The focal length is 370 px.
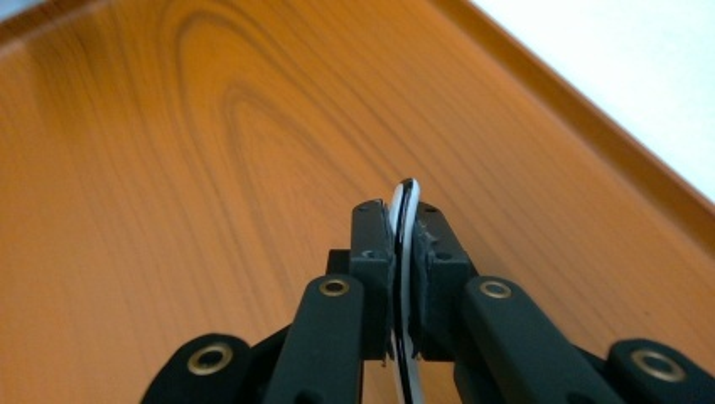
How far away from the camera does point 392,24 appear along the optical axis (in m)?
0.192

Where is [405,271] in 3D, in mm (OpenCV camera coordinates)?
(11, 16, 83)

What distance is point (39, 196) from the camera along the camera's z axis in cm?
17.8

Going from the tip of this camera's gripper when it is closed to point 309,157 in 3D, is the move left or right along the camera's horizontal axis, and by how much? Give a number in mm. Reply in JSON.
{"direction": "left", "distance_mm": 30}

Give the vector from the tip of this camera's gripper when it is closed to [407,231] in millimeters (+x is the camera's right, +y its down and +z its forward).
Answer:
(3, 1, -25)

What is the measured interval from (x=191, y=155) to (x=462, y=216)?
0.128 meters

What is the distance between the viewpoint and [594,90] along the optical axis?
0.164 m

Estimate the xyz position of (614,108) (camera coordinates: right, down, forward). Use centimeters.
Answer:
(11.2, -4.1, 15.9)

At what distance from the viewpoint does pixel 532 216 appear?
14.1 centimetres

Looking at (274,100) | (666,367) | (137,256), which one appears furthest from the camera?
(274,100)

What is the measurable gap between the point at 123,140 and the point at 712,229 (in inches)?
9.88

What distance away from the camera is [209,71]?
0.197 m

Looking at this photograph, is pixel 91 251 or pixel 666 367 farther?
pixel 91 251

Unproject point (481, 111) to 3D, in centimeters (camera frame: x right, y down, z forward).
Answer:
(5.5, -4.0, 16.3)

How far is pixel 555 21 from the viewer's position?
7.19 inches

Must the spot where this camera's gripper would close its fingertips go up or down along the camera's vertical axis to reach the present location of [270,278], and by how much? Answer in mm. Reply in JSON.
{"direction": "down", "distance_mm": 24}

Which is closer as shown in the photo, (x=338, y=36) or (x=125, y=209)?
(x=125, y=209)

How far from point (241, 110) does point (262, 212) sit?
5.9 centimetres

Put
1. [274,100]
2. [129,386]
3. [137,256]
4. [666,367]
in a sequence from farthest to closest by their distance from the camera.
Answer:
[274,100] > [137,256] > [129,386] > [666,367]

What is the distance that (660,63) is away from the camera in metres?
0.165

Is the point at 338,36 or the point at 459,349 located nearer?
the point at 459,349

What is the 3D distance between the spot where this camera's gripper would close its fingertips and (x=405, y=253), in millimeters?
28

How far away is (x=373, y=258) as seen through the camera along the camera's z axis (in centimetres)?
7.4

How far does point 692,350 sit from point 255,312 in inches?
5.84

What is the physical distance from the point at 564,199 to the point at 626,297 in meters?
0.040

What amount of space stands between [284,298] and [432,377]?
64 mm

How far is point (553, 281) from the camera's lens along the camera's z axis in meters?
0.131
